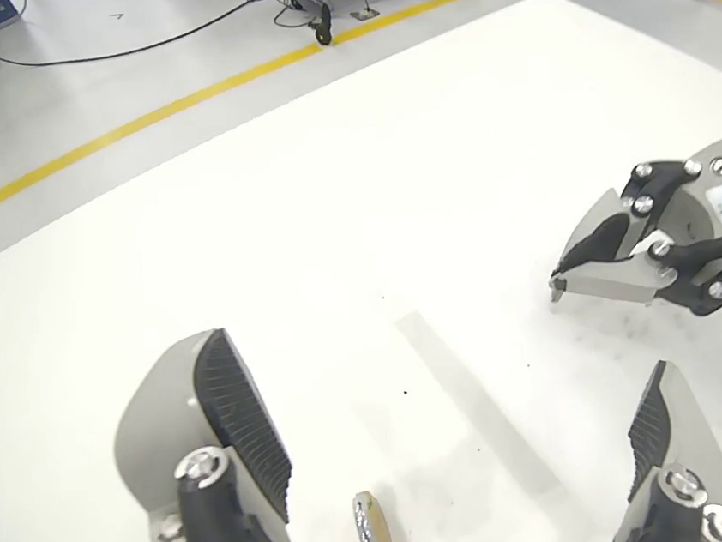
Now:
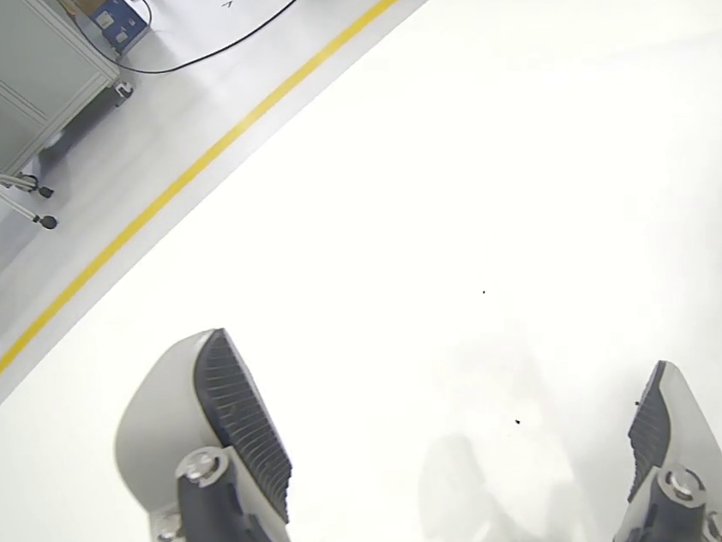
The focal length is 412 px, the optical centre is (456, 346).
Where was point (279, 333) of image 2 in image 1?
[185, 320]
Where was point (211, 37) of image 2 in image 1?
[89, 43]
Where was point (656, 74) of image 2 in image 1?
[512, 170]
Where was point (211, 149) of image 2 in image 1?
[68, 153]
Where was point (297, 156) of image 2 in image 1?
[216, 173]
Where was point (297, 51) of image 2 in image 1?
[188, 79]
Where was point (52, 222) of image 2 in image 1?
out of view
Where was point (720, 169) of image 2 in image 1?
[548, 238]
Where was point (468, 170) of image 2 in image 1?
[372, 211]
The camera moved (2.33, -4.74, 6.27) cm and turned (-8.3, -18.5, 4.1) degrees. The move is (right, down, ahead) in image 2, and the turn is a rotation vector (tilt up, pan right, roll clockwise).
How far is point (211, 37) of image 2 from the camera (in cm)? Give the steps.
Same point in image 1: (89, 43)
Lens distortion: too large to triangulate
Depth: about 216.1 cm
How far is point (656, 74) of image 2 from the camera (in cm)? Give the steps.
Same point in image 1: (512, 170)
Lens distortion: too large to triangulate
Depth: about 27.0 cm
